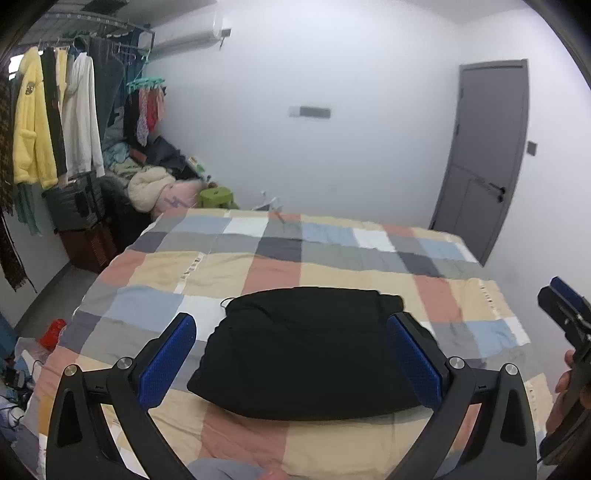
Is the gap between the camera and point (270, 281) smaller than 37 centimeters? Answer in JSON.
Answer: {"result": false}
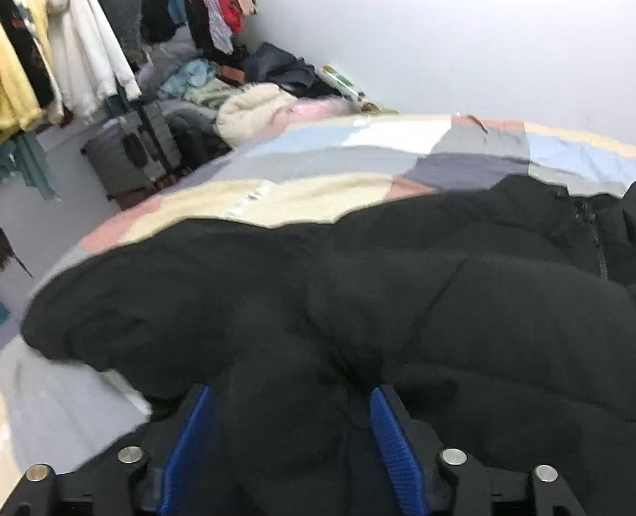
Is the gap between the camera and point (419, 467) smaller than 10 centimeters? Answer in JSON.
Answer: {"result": true}
